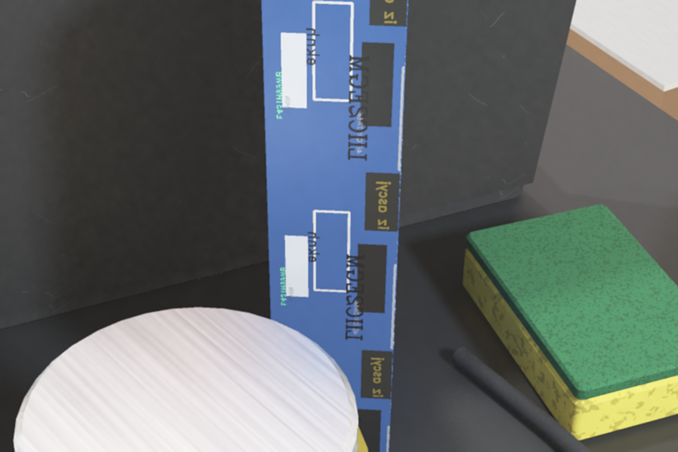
Query: Is the point at 263,308 located more distant from the camera compared to the point at 195,340?
A: Yes
B: No
Result: A: Yes
Query: Is the point at 155,215 located more distant from the camera compared to the point at 348,250?
A: Yes
B: No
Result: A: Yes
Query: Is the point at 669,369 located more distant from the camera compared to the point at 217,258?
A: Yes
B: No
Result: B: No
Query: Along the viewing direction, how far away is the sponge at 580,316?
A: 19 inches
B: 10 inches
Result: A: 19 inches
